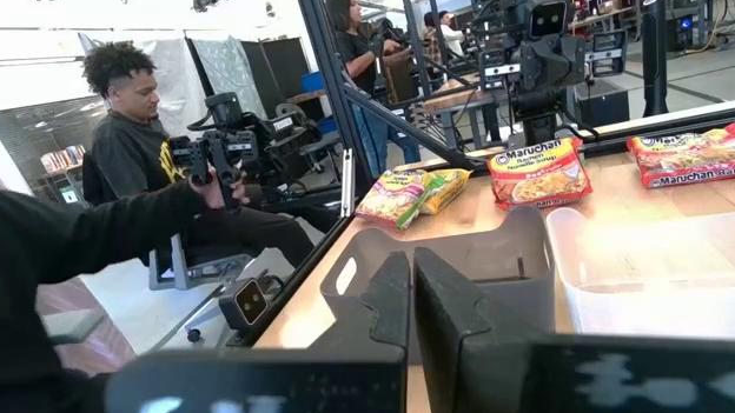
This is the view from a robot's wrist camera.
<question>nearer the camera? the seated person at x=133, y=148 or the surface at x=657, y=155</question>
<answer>The surface at x=657, y=155</answer>
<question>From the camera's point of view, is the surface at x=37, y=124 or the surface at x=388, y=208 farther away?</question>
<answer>The surface at x=37, y=124</answer>
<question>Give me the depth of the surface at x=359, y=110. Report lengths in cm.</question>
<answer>84.4 cm</answer>
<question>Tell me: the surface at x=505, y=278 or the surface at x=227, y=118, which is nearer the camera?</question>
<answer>The surface at x=505, y=278</answer>
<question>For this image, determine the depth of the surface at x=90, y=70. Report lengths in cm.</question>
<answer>120.8 cm</answer>
